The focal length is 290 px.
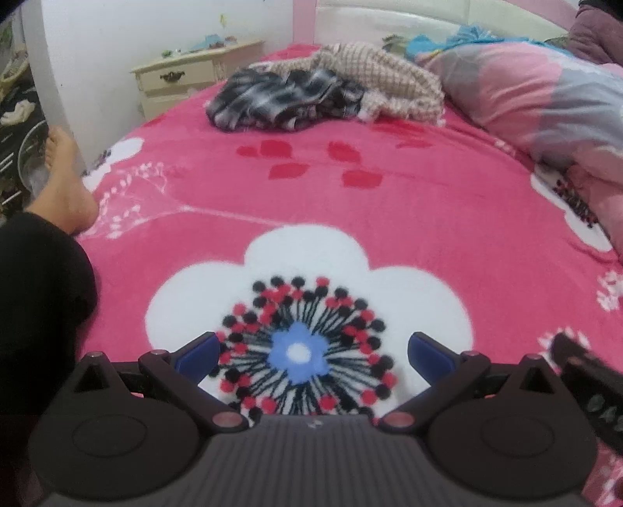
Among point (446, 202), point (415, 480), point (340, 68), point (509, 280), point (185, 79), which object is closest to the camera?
point (415, 480)

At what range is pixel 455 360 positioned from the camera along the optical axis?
0.095 meters

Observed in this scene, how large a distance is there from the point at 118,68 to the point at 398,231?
63.69 inches

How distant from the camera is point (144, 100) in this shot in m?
1.154

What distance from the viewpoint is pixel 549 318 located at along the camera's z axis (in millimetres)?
194

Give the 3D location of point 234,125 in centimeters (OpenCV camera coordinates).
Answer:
(-13.2, -22.8, 43.0)

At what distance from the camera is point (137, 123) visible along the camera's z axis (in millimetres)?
1240

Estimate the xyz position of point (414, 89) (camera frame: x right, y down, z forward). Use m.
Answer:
(0.175, -0.307, 0.426)

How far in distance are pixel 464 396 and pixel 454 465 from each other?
3.3 centimetres

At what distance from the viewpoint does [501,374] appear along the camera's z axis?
0.078 m

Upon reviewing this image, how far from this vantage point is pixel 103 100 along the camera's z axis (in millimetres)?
1014

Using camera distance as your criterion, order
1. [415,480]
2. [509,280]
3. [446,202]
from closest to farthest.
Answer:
[415,480] → [509,280] → [446,202]

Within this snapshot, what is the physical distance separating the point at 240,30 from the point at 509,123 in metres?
1.392

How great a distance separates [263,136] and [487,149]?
0.349m

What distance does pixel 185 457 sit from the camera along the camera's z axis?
4.5cm

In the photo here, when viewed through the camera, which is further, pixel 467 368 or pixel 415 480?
pixel 467 368

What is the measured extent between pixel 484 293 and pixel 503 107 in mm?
399

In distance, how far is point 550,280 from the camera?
0.220 metres

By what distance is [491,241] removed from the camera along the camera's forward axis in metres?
0.257

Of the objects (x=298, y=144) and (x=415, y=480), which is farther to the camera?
(x=298, y=144)

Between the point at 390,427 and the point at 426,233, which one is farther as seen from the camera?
the point at 426,233

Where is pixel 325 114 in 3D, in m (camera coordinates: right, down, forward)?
(0.017, -0.251, 0.443)

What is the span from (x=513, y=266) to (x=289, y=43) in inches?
55.84
